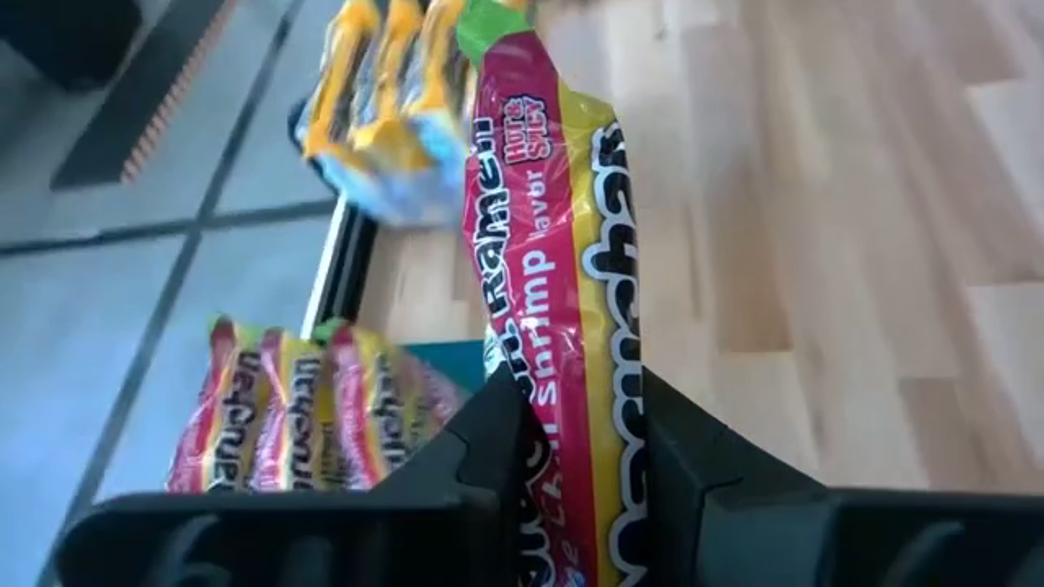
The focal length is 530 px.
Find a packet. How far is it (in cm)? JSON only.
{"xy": [548, 217], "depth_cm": 9.0}
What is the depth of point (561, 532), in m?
0.081
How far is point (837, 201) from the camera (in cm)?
32.0
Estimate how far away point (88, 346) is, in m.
1.767
